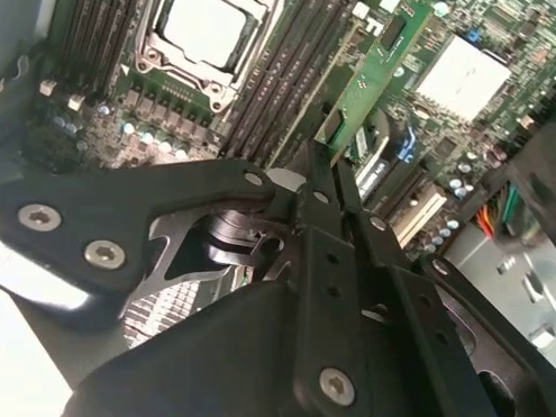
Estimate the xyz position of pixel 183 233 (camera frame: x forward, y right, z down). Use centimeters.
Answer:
(10.3, -2.1, 0.6)

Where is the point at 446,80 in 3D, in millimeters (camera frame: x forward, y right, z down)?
(273, 106, -80)

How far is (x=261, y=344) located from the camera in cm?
7.7

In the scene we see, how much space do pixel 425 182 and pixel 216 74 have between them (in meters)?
0.168

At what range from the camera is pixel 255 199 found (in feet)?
0.372

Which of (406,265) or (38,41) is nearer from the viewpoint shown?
(406,265)

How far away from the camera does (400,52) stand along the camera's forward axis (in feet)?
0.533

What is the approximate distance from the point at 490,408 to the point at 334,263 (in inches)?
1.54

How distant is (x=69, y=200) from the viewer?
0.082 m

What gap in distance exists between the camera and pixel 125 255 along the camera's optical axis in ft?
0.255

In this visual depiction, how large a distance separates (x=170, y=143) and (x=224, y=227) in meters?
0.225

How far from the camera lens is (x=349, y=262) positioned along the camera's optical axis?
98mm

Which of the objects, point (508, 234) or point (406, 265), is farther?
point (508, 234)

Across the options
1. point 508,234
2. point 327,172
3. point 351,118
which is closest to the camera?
point 327,172

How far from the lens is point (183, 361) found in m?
0.068

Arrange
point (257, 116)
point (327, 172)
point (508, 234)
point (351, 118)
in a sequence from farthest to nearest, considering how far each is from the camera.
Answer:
point (257, 116), point (508, 234), point (351, 118), point (327, 172)

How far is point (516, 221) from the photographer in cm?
27.9

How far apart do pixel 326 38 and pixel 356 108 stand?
12.7cm

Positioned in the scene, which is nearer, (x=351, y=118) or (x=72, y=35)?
(x=351, y=118)

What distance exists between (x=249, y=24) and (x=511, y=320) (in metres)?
0.240

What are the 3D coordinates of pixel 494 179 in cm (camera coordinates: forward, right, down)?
(30.2, 15.0, -2.0)

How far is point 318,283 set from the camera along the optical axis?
86 millimetres

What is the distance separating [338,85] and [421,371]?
0.795 feet
